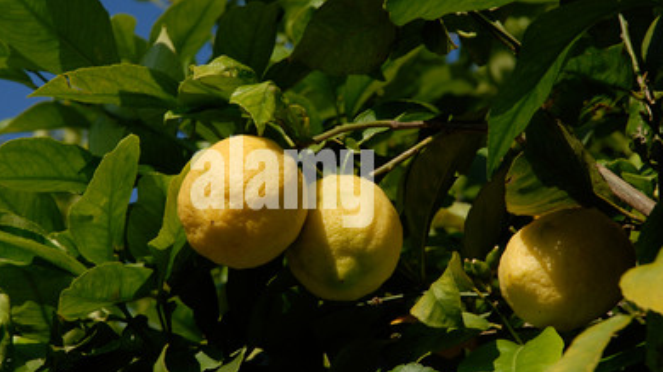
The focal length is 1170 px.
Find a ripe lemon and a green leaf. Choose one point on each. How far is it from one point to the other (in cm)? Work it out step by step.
Ripe lemon: at (565, 269), depth ≈ 58.5 cm
Green leaf: at (541, 68), depth ≈ 57.0 cm
Gap across the image ≈ 9.9 cm
Depth gap = 58.5 − 57.0 = 1.5 cm
Straight-line distance = √(gap across the image² + depth gap²) = √(9.9² + 1.5²) = 10.0 cm
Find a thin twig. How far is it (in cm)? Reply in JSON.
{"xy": [396, 128], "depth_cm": 67.0}
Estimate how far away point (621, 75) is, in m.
0.649
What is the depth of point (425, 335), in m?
0.636
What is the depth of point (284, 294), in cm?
69.9
